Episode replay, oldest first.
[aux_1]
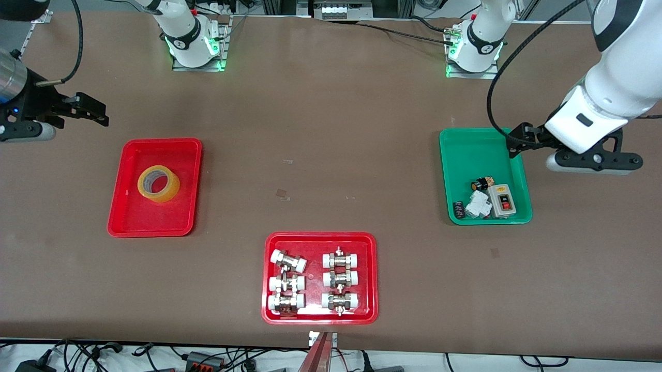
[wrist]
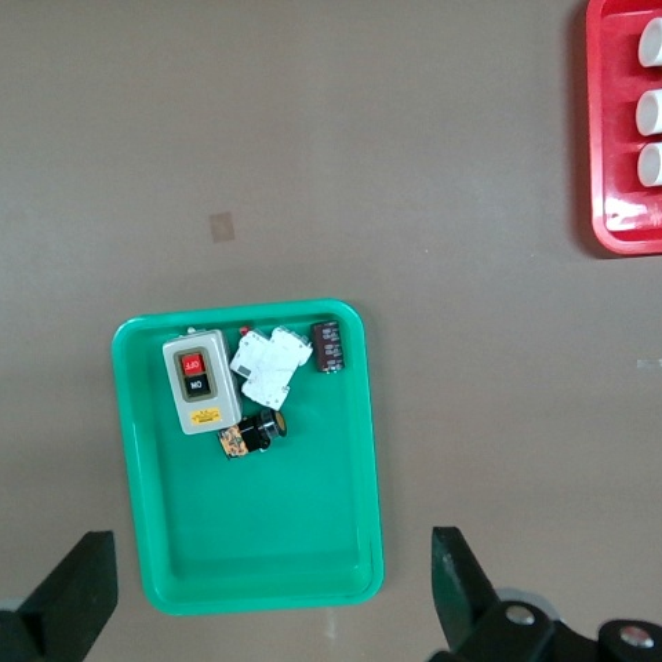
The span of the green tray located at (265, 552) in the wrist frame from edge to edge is 26.3 centimeters.
